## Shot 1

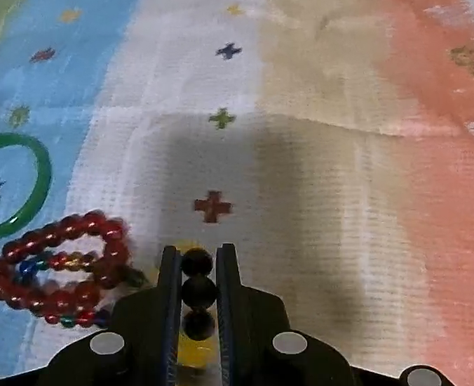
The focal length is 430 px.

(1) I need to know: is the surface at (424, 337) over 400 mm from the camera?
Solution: no
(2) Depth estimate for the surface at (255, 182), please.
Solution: 238 mm
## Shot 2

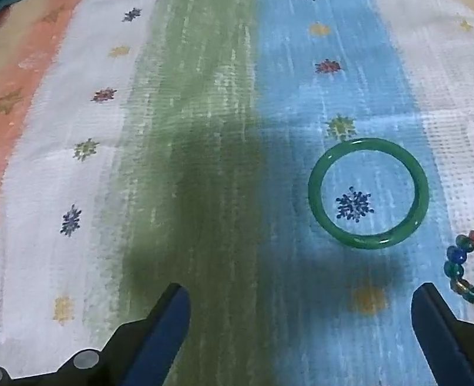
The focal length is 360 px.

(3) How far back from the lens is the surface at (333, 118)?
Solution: 240 mm
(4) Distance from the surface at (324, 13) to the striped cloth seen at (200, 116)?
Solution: 154 mm
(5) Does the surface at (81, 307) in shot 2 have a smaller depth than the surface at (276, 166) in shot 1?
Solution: yes
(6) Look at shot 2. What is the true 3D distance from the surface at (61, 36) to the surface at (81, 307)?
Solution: 311 mm
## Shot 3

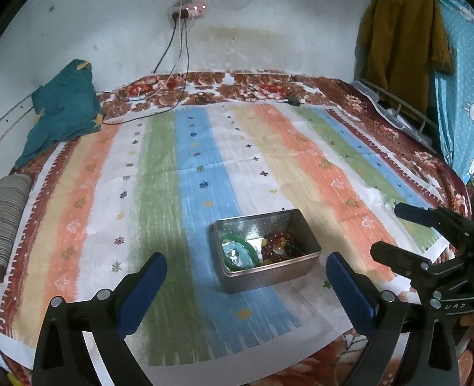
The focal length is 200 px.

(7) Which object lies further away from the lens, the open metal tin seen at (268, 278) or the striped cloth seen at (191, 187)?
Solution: the striped cloth
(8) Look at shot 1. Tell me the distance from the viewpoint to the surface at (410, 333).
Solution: 198 mm
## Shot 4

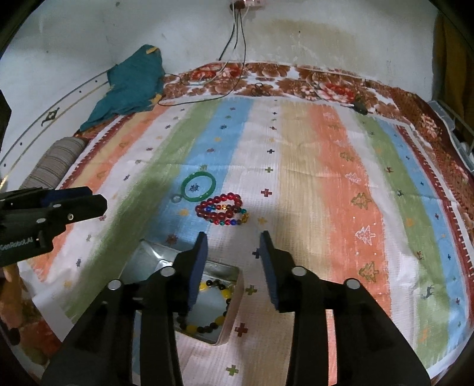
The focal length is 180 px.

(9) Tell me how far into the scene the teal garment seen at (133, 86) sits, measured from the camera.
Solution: 694 mm
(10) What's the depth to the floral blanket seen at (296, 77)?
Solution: 689 mm
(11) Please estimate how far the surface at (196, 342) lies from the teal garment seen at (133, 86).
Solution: 1011 mm
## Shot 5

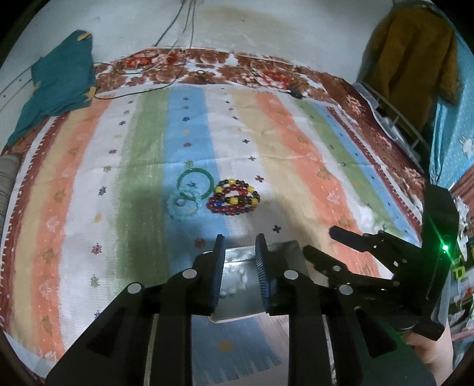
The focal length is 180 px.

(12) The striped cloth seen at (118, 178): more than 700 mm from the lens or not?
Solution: no
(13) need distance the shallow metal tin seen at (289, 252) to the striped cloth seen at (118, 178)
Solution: 349 mm
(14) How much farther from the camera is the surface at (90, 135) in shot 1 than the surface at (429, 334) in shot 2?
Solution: 166 mm
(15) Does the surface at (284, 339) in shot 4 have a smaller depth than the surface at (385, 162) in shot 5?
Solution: yes
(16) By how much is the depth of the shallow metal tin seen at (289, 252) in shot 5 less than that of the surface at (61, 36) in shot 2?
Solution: 92 mm
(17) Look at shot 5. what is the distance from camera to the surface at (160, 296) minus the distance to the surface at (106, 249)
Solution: -168 mm
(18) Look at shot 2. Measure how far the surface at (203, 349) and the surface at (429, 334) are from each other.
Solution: 126 mm
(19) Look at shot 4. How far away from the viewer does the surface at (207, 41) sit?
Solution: 717 mm
